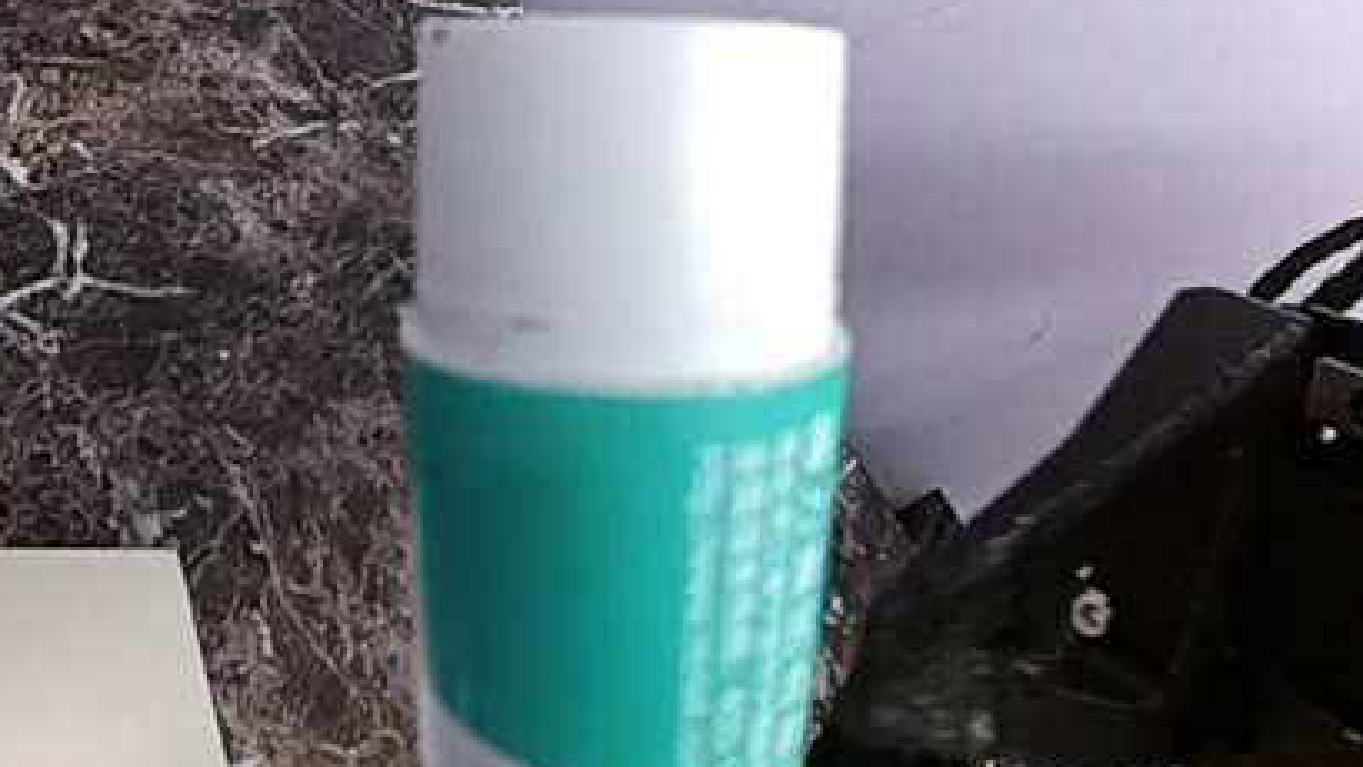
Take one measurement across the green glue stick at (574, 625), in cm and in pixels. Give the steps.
Real span ≈ 2.1 cm
Edges: (421, 625), (821, 625)
Apparent span = 821 − 421 = 400 px
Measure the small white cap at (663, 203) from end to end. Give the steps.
Real span ≈ 2.0 cm
Edges: (418, 203), (841, 203)
Apparent span = 841 − 418 = 423 px
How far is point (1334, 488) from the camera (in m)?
0.130
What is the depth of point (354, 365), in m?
0.432
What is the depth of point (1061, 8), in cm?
59.0
